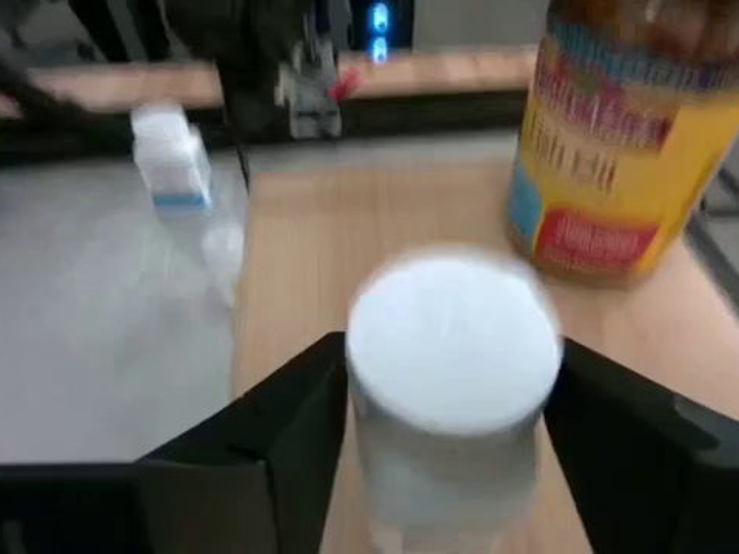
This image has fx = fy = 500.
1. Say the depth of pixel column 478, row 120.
20.7 inches.
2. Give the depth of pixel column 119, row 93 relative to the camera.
23.1 inches.
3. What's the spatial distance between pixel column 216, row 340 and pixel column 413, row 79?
15.3 inches.
